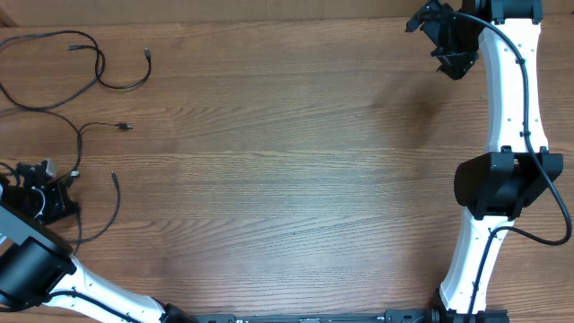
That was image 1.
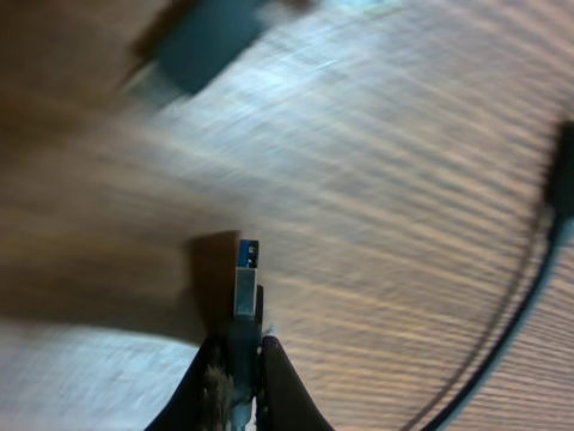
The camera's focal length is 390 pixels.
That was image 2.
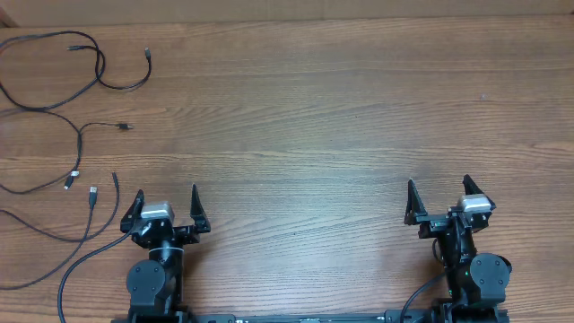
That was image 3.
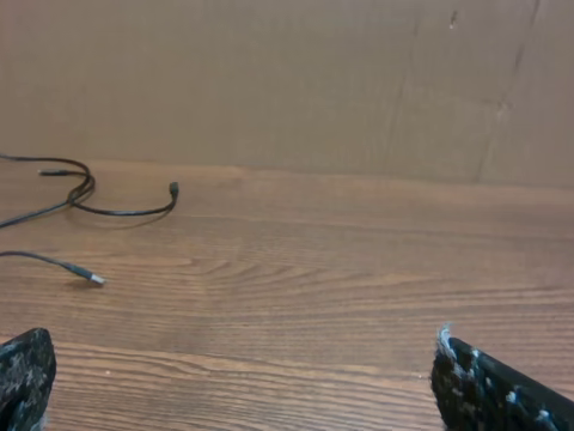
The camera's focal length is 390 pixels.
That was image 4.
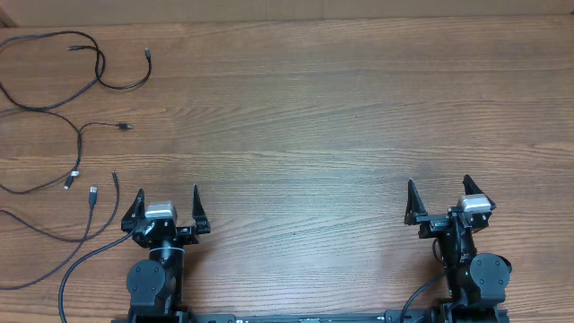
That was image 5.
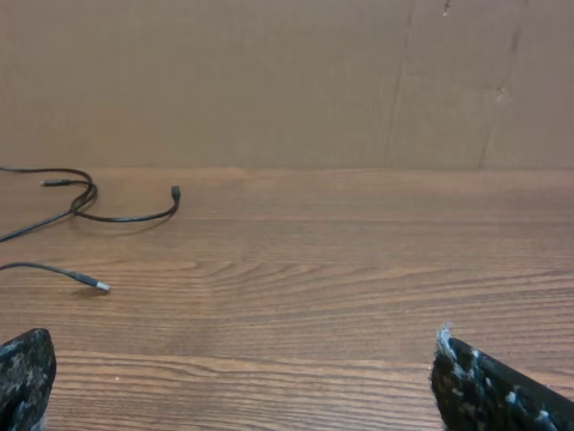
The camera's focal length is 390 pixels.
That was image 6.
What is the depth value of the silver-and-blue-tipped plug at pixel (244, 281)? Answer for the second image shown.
Approximately 0.088 m

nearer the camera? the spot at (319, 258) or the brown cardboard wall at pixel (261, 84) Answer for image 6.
The spot at (319, 258)

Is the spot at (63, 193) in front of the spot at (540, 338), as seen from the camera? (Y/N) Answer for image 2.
Y

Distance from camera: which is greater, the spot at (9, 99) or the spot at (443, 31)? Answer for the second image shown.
The spot at (443, 31)

